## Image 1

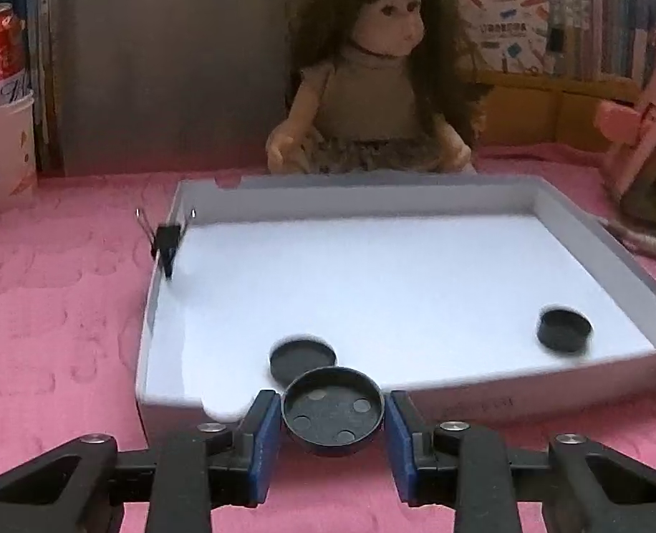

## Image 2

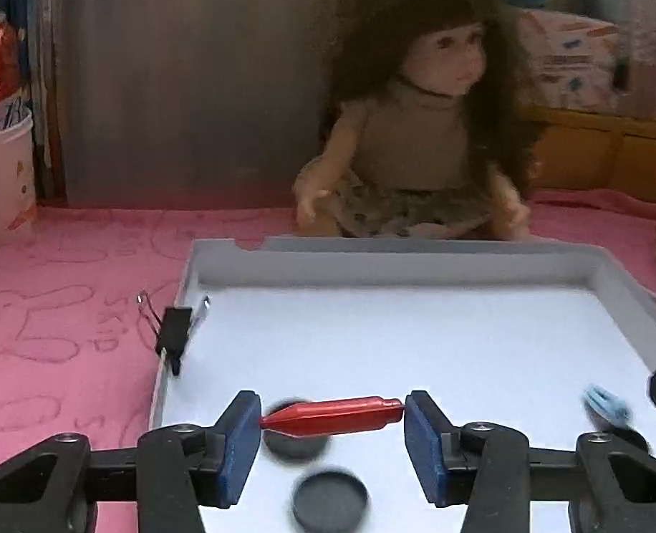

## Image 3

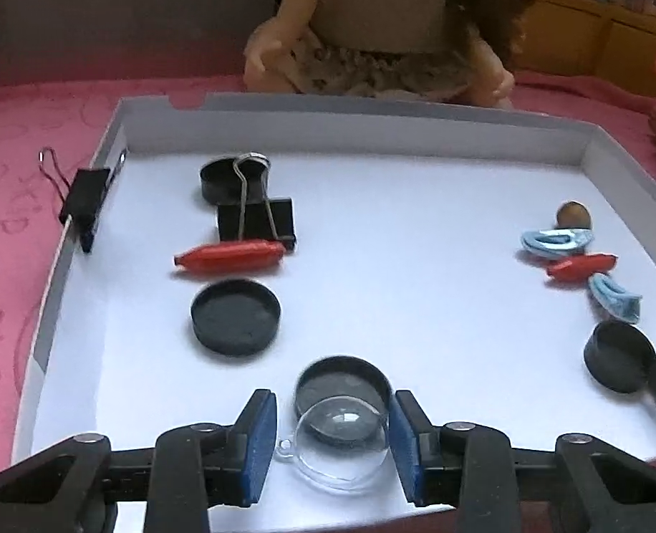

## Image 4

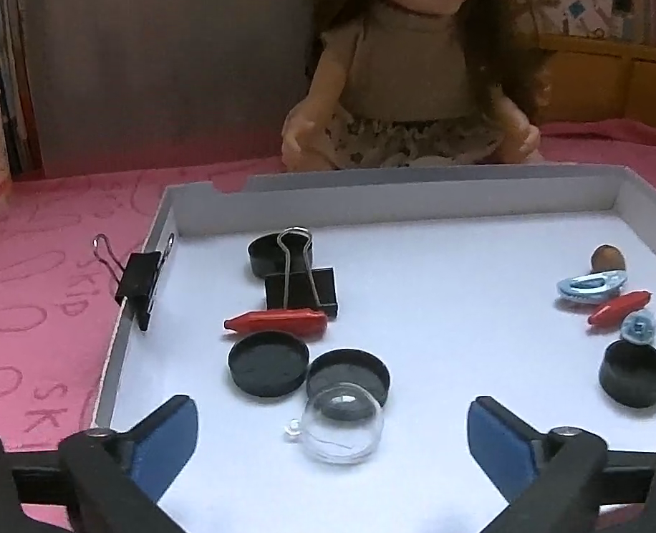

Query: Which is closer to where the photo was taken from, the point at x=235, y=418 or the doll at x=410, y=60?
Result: the point at x=235, y=418
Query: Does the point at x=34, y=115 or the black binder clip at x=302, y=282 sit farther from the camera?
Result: the point at x=34, y=115
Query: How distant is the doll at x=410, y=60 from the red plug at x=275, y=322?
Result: 22 cm
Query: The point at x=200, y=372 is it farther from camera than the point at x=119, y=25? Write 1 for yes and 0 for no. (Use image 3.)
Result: 0
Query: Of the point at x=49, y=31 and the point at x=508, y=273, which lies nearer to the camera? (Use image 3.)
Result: the point at x=508, y=273
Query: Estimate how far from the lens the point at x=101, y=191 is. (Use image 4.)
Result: 38 cm
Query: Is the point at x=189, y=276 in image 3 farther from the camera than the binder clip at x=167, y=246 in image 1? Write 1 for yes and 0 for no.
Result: 0
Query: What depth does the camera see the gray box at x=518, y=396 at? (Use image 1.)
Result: 23 cm
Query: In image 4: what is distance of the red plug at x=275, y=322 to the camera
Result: 23 cm
